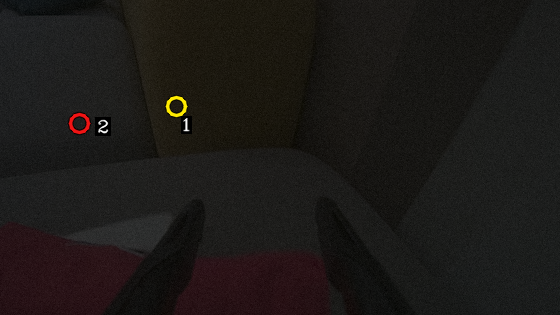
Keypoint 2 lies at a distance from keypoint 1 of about 21 centimetres.
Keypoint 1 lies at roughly 50 centimetres from the camera.
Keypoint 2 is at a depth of 53 centimetres.
